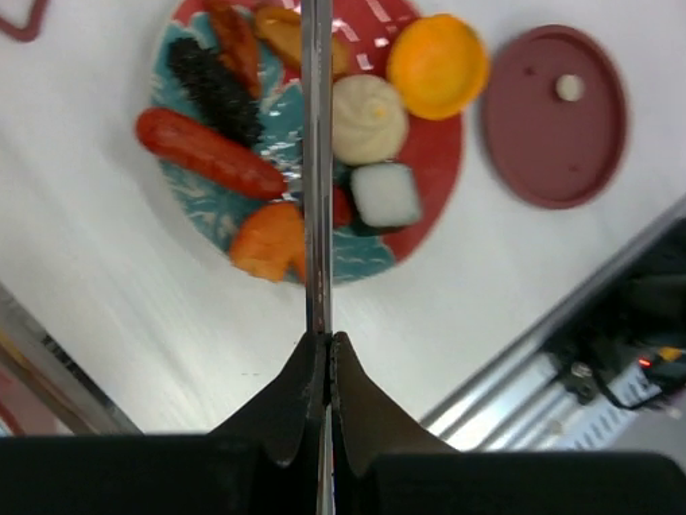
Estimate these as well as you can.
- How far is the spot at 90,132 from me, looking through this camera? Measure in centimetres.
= 31
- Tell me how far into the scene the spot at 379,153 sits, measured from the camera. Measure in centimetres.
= 34
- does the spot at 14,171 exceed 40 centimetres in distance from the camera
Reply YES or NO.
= NO
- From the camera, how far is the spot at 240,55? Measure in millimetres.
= 315
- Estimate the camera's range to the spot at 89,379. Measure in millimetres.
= 310
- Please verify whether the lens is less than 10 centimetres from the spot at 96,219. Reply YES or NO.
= NO
